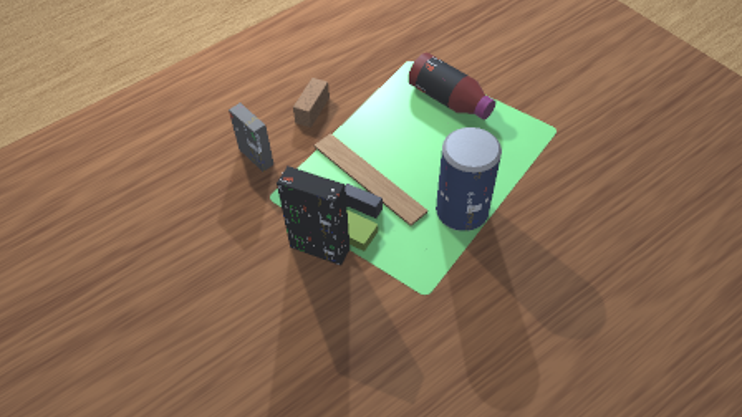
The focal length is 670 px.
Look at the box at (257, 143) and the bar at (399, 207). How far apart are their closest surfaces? around 61mm
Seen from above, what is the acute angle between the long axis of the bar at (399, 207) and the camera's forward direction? around 42 degrees
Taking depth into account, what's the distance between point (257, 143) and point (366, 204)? around 160mm
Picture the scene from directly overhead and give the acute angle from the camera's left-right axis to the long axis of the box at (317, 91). around 68 degrees
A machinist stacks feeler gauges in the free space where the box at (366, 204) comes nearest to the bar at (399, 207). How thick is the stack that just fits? around 7mm
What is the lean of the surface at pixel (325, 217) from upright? around 0 degrees
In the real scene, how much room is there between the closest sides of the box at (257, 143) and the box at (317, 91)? around 69mm
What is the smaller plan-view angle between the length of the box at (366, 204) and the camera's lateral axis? around 29 degrees
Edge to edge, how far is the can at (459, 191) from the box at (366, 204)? around 67mm
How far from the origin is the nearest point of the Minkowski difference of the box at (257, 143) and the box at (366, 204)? around 113mm
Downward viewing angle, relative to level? around 54 degrees
